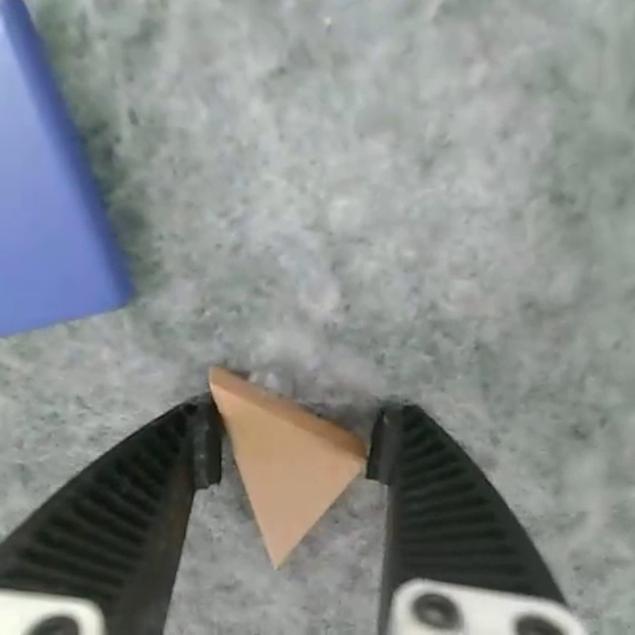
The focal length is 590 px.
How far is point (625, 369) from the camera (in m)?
0.117
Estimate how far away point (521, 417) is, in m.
0.122
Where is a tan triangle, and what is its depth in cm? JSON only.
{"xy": [286, 470], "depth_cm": 11.5}
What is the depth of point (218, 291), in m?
0.110
